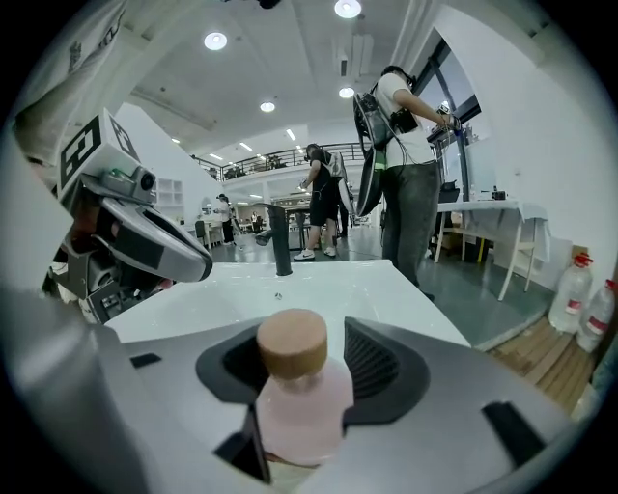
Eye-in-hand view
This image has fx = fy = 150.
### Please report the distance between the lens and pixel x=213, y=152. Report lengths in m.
Looks like 6.745 metres.

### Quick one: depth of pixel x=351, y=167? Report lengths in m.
Maybe 5.562 metres.

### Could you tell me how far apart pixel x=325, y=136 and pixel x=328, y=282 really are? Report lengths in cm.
Around 755.1 centimetres, point to point.

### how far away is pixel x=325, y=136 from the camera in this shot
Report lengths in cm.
The depth is 578.4 centimetres.

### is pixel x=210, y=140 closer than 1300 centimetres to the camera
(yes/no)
Yes.

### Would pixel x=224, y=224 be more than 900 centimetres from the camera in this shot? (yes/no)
No.

